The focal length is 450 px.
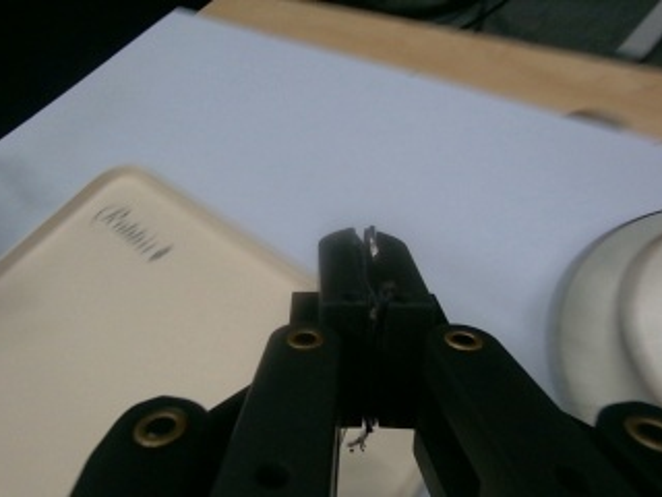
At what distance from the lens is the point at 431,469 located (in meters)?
0.07

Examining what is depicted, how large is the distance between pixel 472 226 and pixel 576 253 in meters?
0.06

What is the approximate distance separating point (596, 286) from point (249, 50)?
43.1 centimetres

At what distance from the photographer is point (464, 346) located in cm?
7.4

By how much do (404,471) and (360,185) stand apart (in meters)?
0.20

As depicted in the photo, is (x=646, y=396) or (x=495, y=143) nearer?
(x=646, y=396)

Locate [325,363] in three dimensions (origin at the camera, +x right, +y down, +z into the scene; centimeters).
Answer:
(-0.1, 1.8, 6.9)

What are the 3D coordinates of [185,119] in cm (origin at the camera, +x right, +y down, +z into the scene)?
(-15.0, -13.3, 45.7)

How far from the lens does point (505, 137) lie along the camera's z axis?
13.60 inches

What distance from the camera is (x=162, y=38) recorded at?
0.57m

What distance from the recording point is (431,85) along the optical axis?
0.40 m

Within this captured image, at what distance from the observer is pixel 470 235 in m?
0.30

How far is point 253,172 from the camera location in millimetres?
388

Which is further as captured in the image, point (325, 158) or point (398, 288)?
point (325, 158)

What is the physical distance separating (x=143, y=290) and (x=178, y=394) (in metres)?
0.09

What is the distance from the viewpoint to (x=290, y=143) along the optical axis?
0.40m
